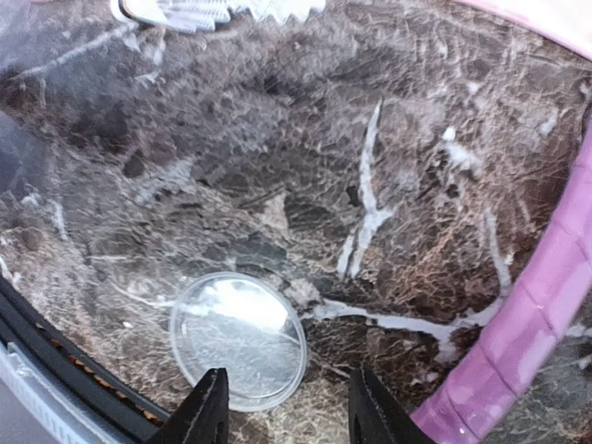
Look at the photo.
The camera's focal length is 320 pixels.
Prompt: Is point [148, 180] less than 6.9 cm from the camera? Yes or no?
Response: no

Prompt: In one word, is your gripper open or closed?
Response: Open

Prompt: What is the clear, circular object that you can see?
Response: It is a transparent round disc, like a lid or shallow dish, with a raised rim.

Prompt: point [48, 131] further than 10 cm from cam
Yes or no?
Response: yes

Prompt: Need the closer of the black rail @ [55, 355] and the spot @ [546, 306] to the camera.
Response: spot @ [546, 306]

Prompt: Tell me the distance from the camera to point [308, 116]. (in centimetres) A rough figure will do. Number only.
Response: 13

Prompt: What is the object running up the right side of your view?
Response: A purplish-pink, ridged curved band

